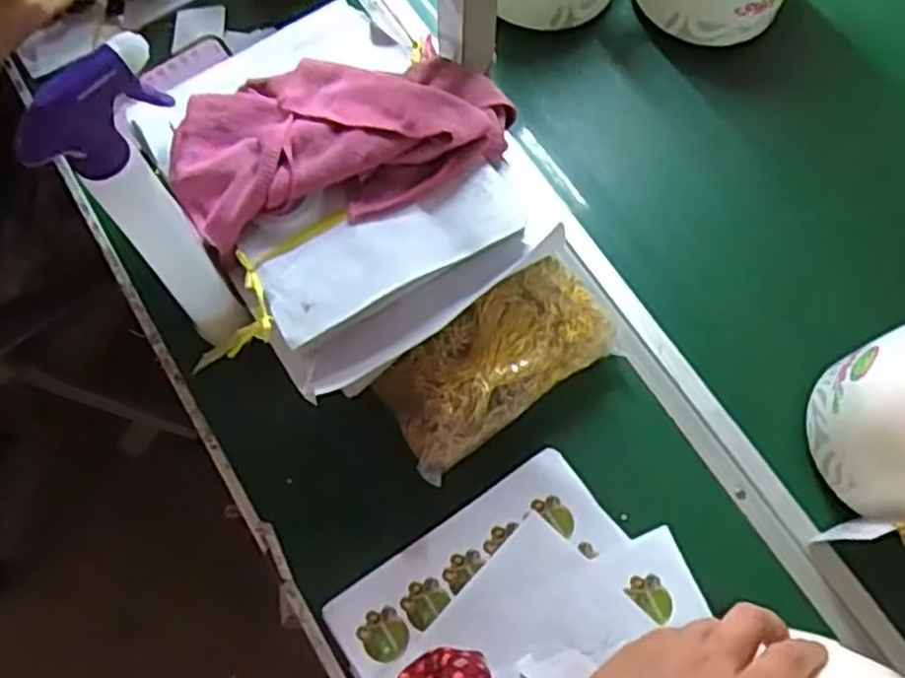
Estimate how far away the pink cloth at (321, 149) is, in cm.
54.3
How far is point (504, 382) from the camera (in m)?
0.544
